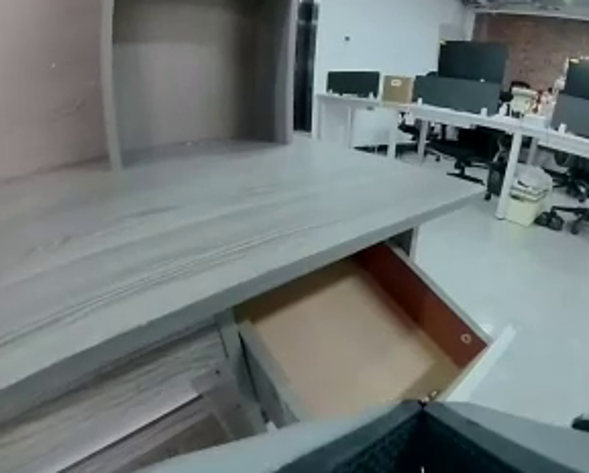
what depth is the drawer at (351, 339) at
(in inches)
~11.9 inches
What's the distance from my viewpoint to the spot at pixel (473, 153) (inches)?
~95.2 inches
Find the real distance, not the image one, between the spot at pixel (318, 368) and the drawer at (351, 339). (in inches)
~1.9 inches
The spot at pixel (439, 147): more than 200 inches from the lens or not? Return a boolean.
false
